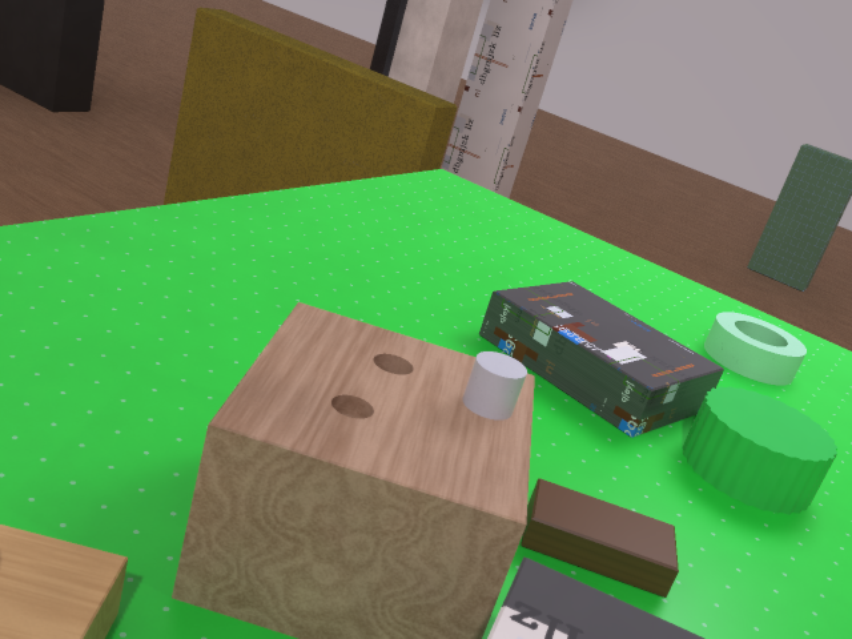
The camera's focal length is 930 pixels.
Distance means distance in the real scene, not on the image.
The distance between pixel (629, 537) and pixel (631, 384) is 10.8 cm.
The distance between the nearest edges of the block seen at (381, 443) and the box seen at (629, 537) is 1.4 cm.
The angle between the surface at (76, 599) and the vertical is 90°.
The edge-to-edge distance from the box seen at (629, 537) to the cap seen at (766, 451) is 6.8 cm.
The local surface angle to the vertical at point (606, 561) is 0°.
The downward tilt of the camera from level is 23°.
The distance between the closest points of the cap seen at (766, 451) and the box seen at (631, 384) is 1.1 cm.
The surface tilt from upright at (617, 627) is 90°.
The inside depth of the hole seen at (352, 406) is 0.6 cm.
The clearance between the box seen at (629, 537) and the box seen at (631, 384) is 8.3 cm.
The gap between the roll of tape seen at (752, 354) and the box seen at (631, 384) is 7.1 cm.
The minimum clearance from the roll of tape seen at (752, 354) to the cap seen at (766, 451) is 9.1 cm.
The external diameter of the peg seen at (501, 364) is 1.6 cm.
